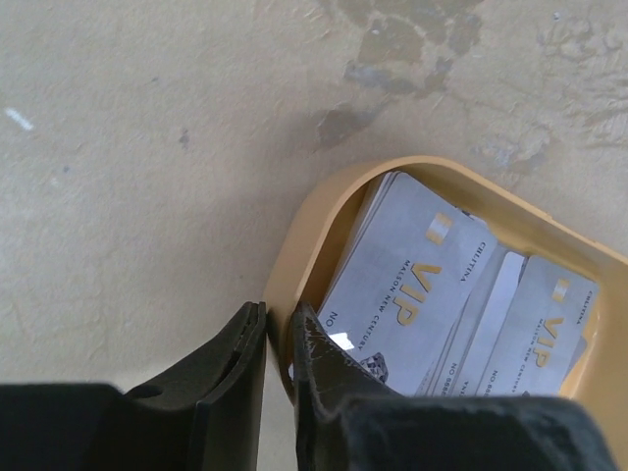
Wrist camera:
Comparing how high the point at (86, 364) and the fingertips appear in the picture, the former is lower.
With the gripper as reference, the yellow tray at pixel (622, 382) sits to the right.
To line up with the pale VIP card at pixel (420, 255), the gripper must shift right.
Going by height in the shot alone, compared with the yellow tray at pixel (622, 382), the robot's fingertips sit higher.
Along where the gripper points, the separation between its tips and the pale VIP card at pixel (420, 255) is 0.022 metres.
